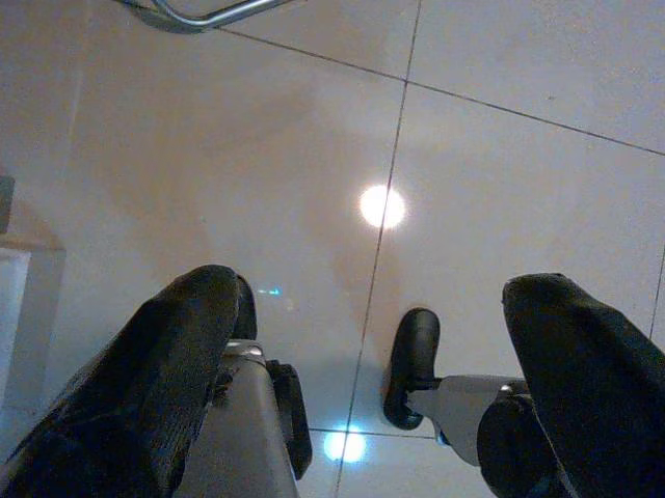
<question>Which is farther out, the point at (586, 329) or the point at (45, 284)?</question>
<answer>The point at (45, 284)</answer>
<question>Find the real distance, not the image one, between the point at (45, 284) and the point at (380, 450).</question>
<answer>55.2 cm</answer>
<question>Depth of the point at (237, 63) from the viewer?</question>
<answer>58.7 cm</answer>
